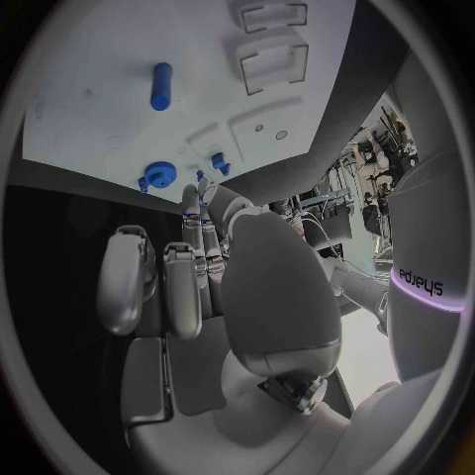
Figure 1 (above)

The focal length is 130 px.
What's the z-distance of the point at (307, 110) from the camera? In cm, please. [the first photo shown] About 15.5 centimetres from the camera.
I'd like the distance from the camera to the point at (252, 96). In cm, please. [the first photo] That's 13.0 centimetres.
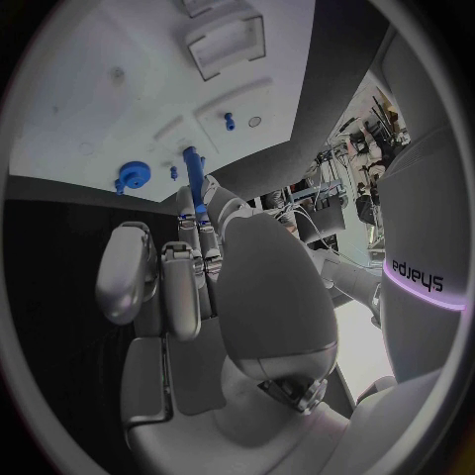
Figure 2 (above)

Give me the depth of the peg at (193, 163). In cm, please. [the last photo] Estimated at 18.1 centimetres.
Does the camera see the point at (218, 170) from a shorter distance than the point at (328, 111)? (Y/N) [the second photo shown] N.
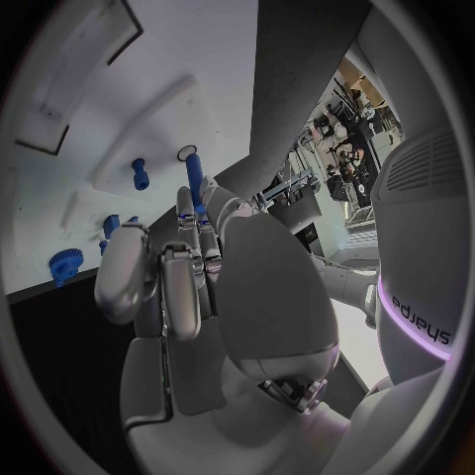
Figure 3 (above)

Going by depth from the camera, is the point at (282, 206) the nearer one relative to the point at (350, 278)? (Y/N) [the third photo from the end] N.
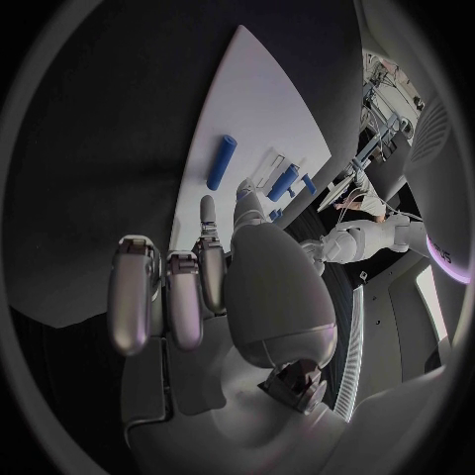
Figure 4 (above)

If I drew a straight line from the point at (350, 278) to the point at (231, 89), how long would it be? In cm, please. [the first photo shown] Roughly 58.3 centimetres in a straight line.
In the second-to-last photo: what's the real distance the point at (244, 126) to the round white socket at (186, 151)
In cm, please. Best guess: 7.9 centimetres.
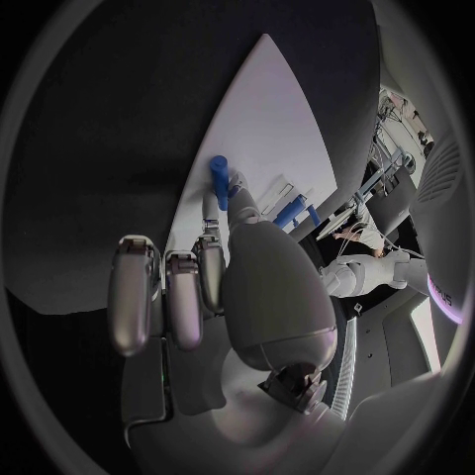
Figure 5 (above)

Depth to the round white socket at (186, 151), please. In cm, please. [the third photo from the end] Estimated at 12.3 centimetres.
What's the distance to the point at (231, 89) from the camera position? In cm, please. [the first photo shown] Roughly 11.8 centimetres from the viewpoint.
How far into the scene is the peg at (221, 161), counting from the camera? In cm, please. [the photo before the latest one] The camera is 12.0 centimetres from the peg at (221, 161).
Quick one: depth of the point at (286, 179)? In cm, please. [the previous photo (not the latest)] Roughly 19.8 centimetres.
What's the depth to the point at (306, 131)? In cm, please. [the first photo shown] The point at (306, 131) sits about 20.5 centimetres away.
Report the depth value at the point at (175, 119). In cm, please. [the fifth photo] Its depth is about 7.0 centimetres.
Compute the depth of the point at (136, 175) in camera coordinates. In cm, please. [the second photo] I'd say 18.8 centimetres.
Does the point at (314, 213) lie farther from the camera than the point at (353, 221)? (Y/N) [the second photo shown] N.
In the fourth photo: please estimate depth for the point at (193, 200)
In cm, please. About 16.1 centimetres from the camera.
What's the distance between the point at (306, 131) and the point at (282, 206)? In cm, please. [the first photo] I get 150.5 centimetres.
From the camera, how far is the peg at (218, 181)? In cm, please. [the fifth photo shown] Looks like 10.8 centimetres.
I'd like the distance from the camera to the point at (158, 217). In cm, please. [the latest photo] 12.8 centimetres from the camera.
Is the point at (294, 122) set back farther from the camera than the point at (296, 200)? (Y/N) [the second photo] N.
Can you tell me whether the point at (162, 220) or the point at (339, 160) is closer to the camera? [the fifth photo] Pretty sure it's the point at (162, 220).
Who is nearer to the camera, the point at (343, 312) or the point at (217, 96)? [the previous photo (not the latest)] The point at (217, 96) is nearer the lens.
